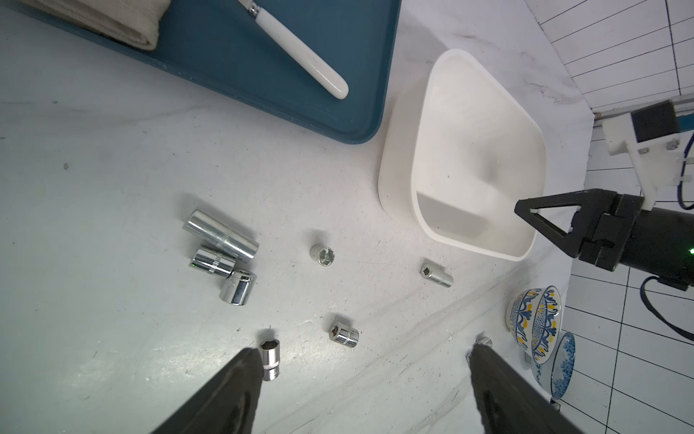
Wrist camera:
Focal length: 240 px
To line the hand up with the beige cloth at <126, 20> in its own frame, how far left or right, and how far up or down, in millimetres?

119 mm to the left and 116 mm up

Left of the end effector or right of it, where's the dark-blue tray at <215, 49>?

left

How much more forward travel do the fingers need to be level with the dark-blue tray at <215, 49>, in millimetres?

~135 mm

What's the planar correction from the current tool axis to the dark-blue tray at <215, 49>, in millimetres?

96 mm to the left and 109 mm up

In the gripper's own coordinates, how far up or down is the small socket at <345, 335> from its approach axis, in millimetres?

111 mm down

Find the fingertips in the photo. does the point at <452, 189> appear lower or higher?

higher

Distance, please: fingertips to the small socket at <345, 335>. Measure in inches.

~5.8 in

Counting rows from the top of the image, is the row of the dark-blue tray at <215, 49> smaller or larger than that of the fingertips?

smaller

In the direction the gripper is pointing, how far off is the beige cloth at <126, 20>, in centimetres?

~9.4 cm

